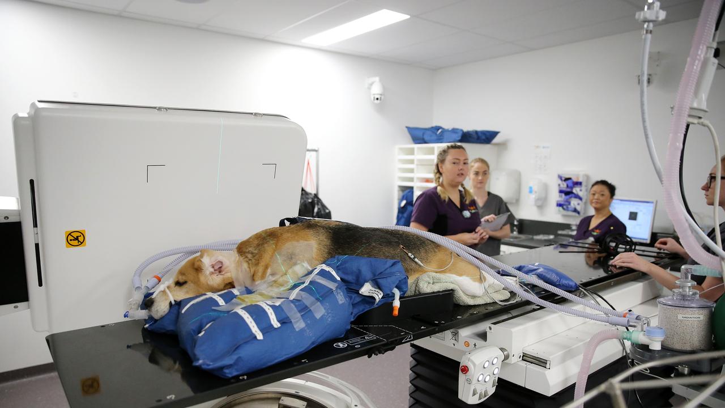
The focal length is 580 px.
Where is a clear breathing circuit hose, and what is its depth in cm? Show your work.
Pixel: (439, 239)
Edges: (145, 261), (635, 315)
Apparent size = √((635 − 145)² + (315 − 261)²) = 493 px
Physical size ≈ 142.8 cm
Distance from the camera = focal length × physical size ÷ apparent size = 580 × 142.8 ÷ 493 = 168.0 cm
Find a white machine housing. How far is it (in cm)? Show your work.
Pixel: (140, 195)
Edges: (23, 239), (303, 134)
Apparent size = √((303 − 23)² + (239 − 134)²) = 299 px
Physical size ≈ 81.1 cm
Distance from the camera = focal length × physical size ÷ apparent size = 580 × 81.1 ÷ 299 = 157.3 cm
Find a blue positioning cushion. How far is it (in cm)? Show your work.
Pixel: (281, 315)
Edges: (181, 345), (405, 278)
Apparent size = √((405 − 181)² + (345 − 278)²) = 234 px
Physical size ≈ 54.1 cm
Distance from the camera = focal length × physical size ÷ apparent size = 580 × 54.1 ÷ 234 = 134.1 cm
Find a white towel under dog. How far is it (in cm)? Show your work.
Pixel: (458, 294)
Edges: (408, 283), (509, 296)
Apparent size = √((509 − 408)² + (296 − 283)²) = 102 px
Physical size ≈ 30.5 cm
Distance from the camera = focal length × physical size ÷ apparent size = 580 × 30.5 ÷ 102 = 173.4 cm
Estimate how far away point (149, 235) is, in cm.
160.6
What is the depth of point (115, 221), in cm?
154.5
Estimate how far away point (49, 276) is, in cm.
147.7
